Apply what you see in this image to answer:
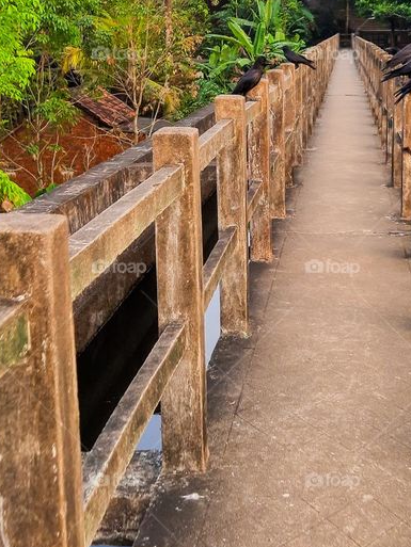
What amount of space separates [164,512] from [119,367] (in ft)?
17.7

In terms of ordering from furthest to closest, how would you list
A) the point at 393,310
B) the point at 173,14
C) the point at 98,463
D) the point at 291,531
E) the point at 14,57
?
1. the point at 173,14
2. the point at 14,57
3. the point at 393,310
4. the point at 291,531
5. the point at 98,463

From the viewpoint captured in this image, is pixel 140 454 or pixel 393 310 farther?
pixel 393 310

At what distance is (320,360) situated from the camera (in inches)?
164

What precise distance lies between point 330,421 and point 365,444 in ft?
0.79

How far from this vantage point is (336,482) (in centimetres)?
305

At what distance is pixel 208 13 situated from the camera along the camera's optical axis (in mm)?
24466

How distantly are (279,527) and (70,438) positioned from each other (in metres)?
1.32

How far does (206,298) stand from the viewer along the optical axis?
10.7ft

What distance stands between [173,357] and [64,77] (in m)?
15.8

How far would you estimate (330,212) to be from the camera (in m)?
7.56

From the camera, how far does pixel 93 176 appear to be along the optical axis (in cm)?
783

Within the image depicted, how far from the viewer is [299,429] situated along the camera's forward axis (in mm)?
3478

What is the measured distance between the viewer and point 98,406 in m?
7.51

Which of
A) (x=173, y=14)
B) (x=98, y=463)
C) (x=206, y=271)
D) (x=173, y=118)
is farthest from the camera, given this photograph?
(x=173, y=14)

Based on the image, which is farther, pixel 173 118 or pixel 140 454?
pixel 173 118

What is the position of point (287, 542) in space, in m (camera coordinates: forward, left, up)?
(2.71, -0.25, -0.80)

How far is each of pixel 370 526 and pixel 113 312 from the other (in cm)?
659

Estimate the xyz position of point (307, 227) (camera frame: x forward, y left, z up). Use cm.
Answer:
(700, -82, 37)

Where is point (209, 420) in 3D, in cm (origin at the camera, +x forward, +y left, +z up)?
(360, -2, -58)

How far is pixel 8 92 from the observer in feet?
33.0

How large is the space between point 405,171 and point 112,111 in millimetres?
12141

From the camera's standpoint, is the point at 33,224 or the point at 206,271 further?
the point at 206,271
